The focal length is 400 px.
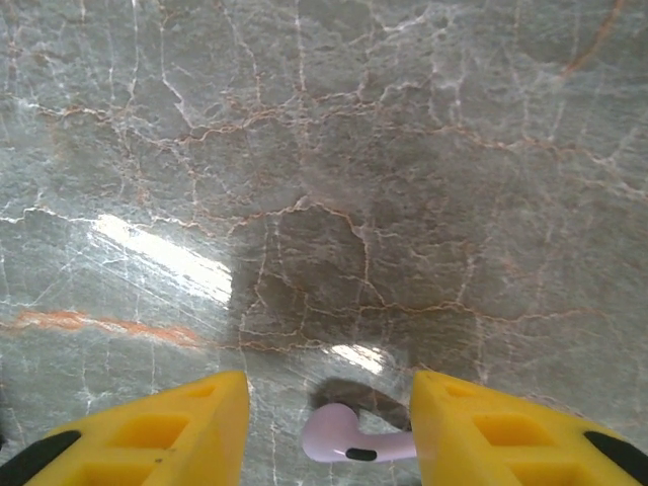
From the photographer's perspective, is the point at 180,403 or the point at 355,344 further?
the point at 355,344

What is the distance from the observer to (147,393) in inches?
4.46

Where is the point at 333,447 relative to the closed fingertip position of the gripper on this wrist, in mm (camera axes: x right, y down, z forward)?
(1, 15, 2)

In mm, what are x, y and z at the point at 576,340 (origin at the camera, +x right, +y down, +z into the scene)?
(61, 25, 96)

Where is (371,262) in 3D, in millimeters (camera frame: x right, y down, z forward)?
(10, 6, 96)

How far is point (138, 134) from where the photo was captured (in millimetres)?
93

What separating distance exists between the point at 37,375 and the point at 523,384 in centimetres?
13.6

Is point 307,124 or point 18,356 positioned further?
point 18,356

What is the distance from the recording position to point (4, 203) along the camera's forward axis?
0.10 m

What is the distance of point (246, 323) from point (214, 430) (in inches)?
1.45

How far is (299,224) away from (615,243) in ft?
0.24

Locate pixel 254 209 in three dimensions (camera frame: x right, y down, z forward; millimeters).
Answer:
(-18, -7, 95)

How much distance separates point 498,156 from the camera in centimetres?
8.6

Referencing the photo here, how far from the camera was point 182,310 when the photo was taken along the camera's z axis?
0.10 m

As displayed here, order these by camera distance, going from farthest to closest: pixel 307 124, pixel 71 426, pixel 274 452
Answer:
pixel 274 452 > pixel 307 124 > pixel 71 426

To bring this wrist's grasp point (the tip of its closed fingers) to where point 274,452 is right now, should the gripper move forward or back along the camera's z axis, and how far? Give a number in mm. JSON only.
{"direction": "forward", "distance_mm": 21}

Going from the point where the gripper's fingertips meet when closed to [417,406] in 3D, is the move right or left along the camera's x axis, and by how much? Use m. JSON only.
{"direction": "right", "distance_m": 0.019}

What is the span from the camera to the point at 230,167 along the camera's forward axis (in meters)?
0.09

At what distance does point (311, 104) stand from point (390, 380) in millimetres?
72

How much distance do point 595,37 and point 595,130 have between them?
0.059 ft

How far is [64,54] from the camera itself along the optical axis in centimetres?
9.0

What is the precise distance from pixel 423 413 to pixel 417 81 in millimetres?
70

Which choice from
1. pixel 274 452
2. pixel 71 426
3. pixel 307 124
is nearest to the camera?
pixel 71 426

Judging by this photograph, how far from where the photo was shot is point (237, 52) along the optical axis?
8.6cm

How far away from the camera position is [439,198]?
90 mm

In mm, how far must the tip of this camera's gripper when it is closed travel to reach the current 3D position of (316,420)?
14

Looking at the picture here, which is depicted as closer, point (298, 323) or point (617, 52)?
point (617, 52)
